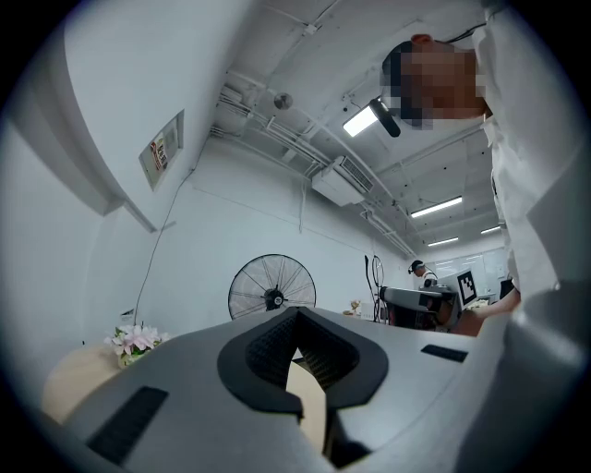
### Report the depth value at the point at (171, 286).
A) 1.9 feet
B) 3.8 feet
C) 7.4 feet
B

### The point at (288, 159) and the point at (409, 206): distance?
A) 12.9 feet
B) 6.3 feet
A

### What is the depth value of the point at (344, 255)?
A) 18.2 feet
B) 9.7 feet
B

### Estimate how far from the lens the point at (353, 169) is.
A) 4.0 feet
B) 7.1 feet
B

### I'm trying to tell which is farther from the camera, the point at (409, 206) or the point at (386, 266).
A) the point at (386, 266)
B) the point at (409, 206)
A

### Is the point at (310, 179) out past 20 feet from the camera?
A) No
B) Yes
A

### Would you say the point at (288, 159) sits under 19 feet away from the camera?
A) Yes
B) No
A

